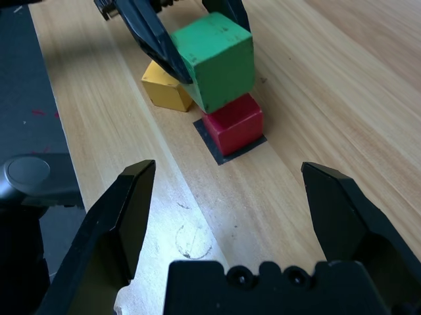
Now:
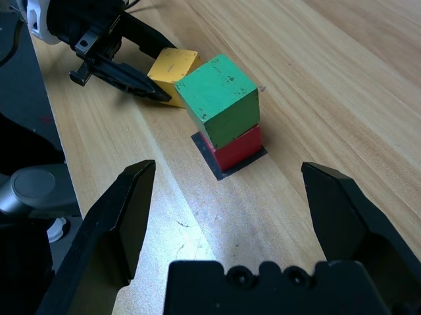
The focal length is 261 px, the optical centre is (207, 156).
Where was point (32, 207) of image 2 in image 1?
[26, 194]
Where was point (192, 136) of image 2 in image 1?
[194, 123]
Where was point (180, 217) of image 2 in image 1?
[181, 199]
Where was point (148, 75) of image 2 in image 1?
moved
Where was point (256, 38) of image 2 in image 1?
[258, 33]
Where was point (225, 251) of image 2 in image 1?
[225, 231]
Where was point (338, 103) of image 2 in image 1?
[335, 96]
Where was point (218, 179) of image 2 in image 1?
[219, 164]
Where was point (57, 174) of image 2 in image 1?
[52, 163]
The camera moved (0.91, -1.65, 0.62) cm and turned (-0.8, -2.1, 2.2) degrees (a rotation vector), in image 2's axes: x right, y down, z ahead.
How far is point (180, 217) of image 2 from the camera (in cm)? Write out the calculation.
Match in image 1: (181, 199)
Lens distortion: small
Without the rotation = (181, 199) rotated by (0.8, 2.1, -2.2) degrees = (192, 196)
Parallax in y = 196 − 217 = -21 px
Pixels from centre = 196 − 156 = 40 px
Depth = (focal length × move down − pixels from centre × move ahead) ÷ parallax = (261 × (-1.65) − 40 × 0.62) ÷ (-21) = (-430.65 − 24.8) ÷ (-21) = -455.45 ÷ (-21) = 21.7 cm
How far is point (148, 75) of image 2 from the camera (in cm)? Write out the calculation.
Match in image 1: it moved, so can't triangulate
Estimated depth ≈ 24.0 cm
